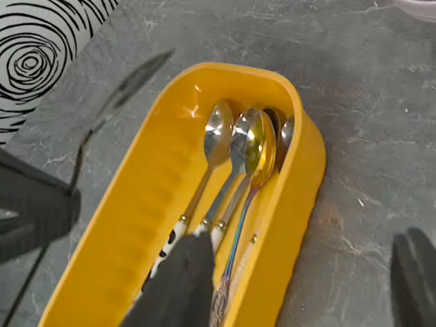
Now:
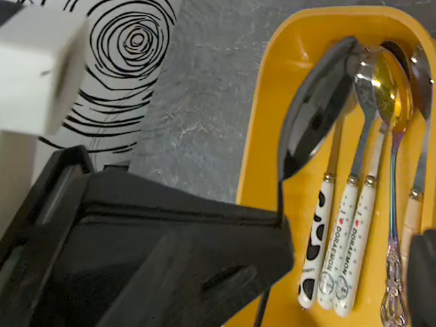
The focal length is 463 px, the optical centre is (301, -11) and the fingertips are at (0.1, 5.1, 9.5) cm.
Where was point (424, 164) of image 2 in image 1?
[267, 211]
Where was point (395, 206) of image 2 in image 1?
[235, 248]
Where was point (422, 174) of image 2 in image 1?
[263, 220]
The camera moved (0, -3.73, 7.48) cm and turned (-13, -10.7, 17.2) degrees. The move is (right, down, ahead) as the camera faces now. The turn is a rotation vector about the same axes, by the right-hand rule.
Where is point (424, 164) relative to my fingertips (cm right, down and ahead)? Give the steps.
In image 1: (267, 211)
Lens distortion: small
Corrected for the turn = (267, 211) rotated by (13, 10.7, -17.2) degrees = (400, 84)
Parallax in y = 84 - 164 = -80 px
Pixels from centre = 84 - (-11) = 95 px
Depth = (focal length * move down - pixels from centre * move ahead) / parallax = (463 * (-3.73) - 95 * 7.48) / (-80) = (-1726.99 - 710.6) / (-80) = -2437.59 / (-80) = 30.5 cm
Right of the camera ~ 8.2 cm
Down from the camera ~ 10.7 cm
From the fingertips = (right, down, depth) - fingertips = (8.2, 10.7, 30.5) - (0.1, 5.1, 9.5) = (8.1, 5.6, 21.0) cm
Between the fingers? no
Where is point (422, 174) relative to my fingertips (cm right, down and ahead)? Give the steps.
In image 1: (263, 220)
Lens distortion: small
Corrected for the turn = (263, 220) rotated by (13, 10.7, -17.2) degrees = (399, 92)
Parallax in y = 92 - 174 = -82 px
Pixels from centre = 92 - (-11) = 103 px
Depth = (focal length * move down - pixels from centre * move ahead) / parallax = (463 * (-3.73) - 103 * 7.48) / (-82) = (-1726.99 - 770.44) / (-82) = -2497.43 / (-82) = 30.5 cm
Right of the camera ~ 8.0 cm
Down from the camera ~ 11.4 cm
From the fingertips = (right, down, depth) - fingertips = (8.0, 11.4, 30.5) - (0.1, 5.1, 9.5) = (7.9, 6.3, 21.0) cm
Between the fingers? no
